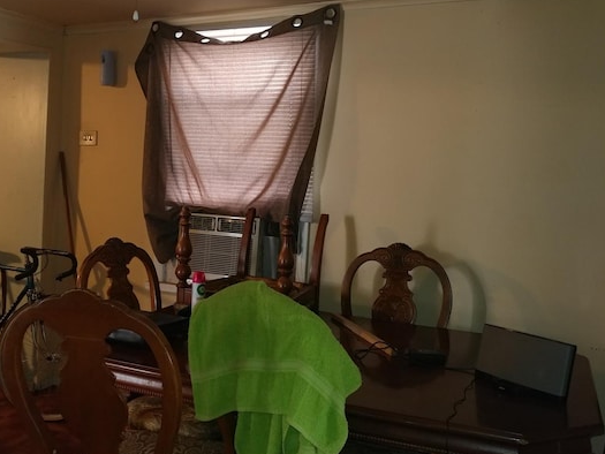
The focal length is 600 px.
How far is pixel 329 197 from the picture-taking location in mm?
2962

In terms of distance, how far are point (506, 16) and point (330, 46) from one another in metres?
0.78

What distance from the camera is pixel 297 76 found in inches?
115

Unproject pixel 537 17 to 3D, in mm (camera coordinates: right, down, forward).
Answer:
(982, -874, 2543)

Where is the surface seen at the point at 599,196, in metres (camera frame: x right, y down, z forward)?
(1.21, -0.12, 2.48)

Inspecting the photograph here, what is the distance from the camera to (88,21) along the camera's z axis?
3.43 metres

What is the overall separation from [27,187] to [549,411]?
315 cm

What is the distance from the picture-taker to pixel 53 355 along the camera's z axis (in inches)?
136

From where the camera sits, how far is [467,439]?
1443 mm

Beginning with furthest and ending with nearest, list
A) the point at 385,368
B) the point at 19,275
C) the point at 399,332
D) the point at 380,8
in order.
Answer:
the point at 19,275
the point at 380,8
the point at 399,332
the point at 385,368

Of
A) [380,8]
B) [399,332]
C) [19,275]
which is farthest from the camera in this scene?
[19,275]

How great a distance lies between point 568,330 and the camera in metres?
2.54

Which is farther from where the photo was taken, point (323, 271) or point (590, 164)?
point (323, 271)

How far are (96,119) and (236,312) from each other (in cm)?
259

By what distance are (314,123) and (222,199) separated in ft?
2.09

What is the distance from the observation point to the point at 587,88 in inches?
97.6

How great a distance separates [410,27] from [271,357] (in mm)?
1966

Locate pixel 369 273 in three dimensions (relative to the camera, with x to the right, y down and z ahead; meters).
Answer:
(0.32, 0.23, 2.90)

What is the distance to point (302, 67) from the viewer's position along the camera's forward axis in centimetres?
291

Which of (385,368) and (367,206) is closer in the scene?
(385,368)

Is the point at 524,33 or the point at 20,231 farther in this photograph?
the point at 20,231

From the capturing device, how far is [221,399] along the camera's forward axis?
1375 millimetres

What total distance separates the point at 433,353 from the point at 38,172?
8.80ft
